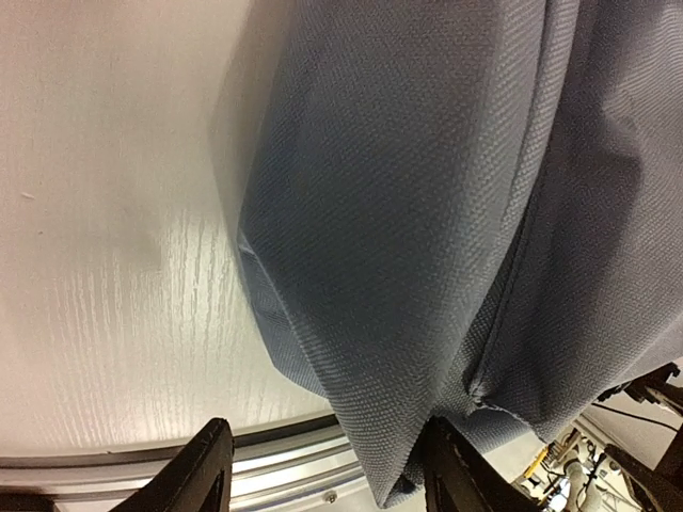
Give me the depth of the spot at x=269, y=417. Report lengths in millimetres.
Looks like 183 mm.
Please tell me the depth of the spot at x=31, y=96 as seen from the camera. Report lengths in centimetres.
Approximately 7.6 cm.
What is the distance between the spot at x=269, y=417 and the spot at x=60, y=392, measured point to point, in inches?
That's roughly 4.3 in.
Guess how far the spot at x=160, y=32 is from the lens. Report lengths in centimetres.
Its depth is about 8.9 cm.
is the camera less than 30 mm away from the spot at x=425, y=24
nope
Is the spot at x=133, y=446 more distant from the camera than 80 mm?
yep
